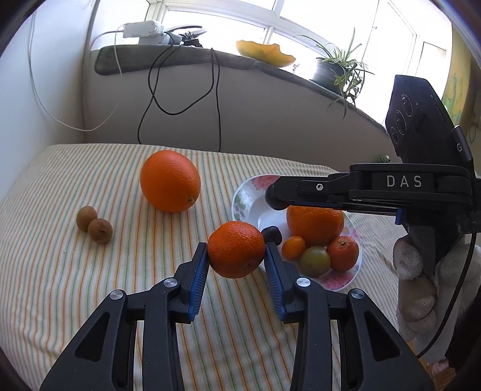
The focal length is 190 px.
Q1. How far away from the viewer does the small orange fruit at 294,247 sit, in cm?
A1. I'd estimate 17.7 centimetres.

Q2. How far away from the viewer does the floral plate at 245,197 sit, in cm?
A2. I'd estimate 21.3 centimetres.

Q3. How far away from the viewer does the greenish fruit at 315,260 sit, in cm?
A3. I'd estimate 16.2 centimetres.

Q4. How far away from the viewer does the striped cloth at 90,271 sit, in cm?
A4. I'd estimate 12.1 centimetres.

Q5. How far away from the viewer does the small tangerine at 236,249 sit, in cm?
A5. I'd estimate 10.3 centimetres.

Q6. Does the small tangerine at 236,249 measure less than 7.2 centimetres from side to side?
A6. Yes

